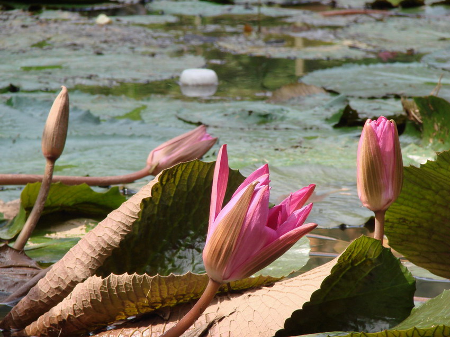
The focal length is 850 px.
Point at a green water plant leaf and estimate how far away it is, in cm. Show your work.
Pixel: (297, 293)
Edge pixels: (100, 334), (410, 274)
Size in pixels = sqrt((410 - 100)^2 + (334 - 274)^2) = 316 px
Actual size: about 26.9 cm
Distance from the camera = focal length * actual size / size in pixels = 850 * 26.9 / 316 = 72.4 cm
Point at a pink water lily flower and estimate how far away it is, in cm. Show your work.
Pixel: (250, 224)
Edge pixels: (212, 279), (312, 184)
Size in pixels = sqrt((312 - 212)^2 + (279 - 184)^2) = 138 px
Actual size: about 10.4 cm
Distance from the camera = focal length * actual size / size in pixels = 850 * 10.4 / 138 = 64.1 cm
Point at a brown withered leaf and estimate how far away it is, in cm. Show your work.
Pixel: (124, 300)
Edge pixels: (23, 331), (279, 279)
Size in pixels = sqrt((279 - 23)^2 + (331 - 279)^2) = 261 px
Actual size: about 22.5 cm
Distance from the camera = focal length * actual size / size in pixels = 850 * 22.5 / 261 = 73.3 cm
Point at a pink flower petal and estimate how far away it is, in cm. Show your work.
Pixel: (251, 228)
Edge pixels: (229, 273), (268, 187)
Size in pixels = sqrt((268 - 229)^2 + (273 - 187)^2) = 94 px
Actual size: about 7.0 cm
Distance from the camera = focal length * actual size / size in pixels = 850 * 7.0 / 94 = 63.3 cm
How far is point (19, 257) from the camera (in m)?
0.922
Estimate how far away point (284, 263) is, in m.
0.820
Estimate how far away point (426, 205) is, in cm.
81.1
